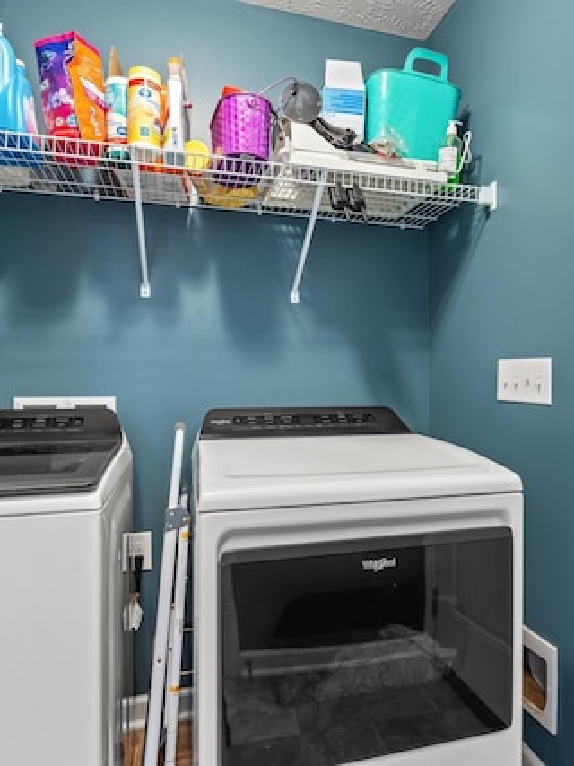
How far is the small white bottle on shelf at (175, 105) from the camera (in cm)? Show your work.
Edges: (179, 57), (174, 165)
Real span ≈ 29.8 cm
Span in the image = √((179 − 174)² + (165 − 57)²) = 108 px
Focal length ≈ 480 px
Distance from the camera = focal length × real span / span in the image = 480 × 29.8 / 108 = 132.4 cm
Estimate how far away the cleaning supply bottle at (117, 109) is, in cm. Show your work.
Edges: (115, 48), (114, 159)
Real span ≈ 29.3 cm
Span in the image = √((115 − 114)² + (159 − 48)²) = 111 px
Distance from the camera = focal length × real span / span in the image = 480 × 29.3 / 111 = 126.7 cm
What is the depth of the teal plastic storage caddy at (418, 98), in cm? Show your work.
Edges: (417, 47), (417, 160)
Real span ≈ 35.1 cm
Span in the image = 160 − 47 = 113 px
Distance from the camera = focal length × real span / span in the image = 480 × 35.1 / 113 = 149.1 cm
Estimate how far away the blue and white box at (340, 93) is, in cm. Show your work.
Edges: (359, 62), (359, 137)
Real span ≈ 23.5 cm
Span in the image = 137 − 62 = 75 px
Distance from the camera = focal length × real span / span in the image = 480 × 23.5 / 75 = 150.4 cm
